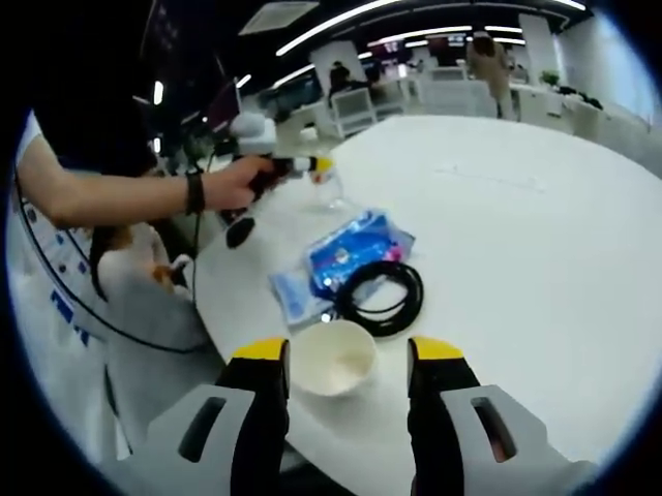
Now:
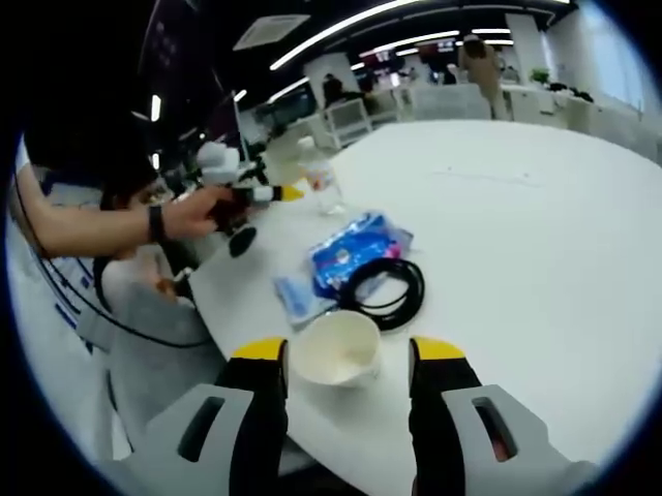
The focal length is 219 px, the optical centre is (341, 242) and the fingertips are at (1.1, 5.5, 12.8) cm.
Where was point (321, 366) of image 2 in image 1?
[317, 375]
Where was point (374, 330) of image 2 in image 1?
[370, 341]
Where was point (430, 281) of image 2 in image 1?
[429, 286]
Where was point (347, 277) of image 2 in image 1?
[345, 278]
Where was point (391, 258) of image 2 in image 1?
[391, 262]
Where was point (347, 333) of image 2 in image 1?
[343, 341]
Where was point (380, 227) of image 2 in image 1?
[381, 228]
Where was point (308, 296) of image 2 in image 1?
[305, 295]
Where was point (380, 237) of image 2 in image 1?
[381, 237]
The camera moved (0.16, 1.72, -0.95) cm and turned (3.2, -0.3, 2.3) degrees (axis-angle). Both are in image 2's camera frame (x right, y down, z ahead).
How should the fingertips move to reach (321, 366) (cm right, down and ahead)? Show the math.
In image 1: (317, 375)
Lens distortion: too large to triangulate
Estimated depth: about 19.9 cm
Right of the camera: about -2.0 cm
Down from the camera: about 12.8 cm
Offset = (right, down, depth) - fingertips = (-2.0, 12.8, 19.9) - (1.1, 5.5, 12.8) = (-3.1, 7.3, 7.1) cm
Between the fingers? no
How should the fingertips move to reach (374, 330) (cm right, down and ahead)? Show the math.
In image 1: (370, 341)
Lens distortion: too large to triangulate
Estimated depth: about 16.4 cm
Right of the camera: about 2.7 cm
Down from the camera: about 7.0 cm
Offset = (right, down, depth) - fingertips = (2.7, 7.0, 16.4) - (1.1, 5.5, 12.8) = (1.6, 1.5, 3.6) cm
Between the fingers? no
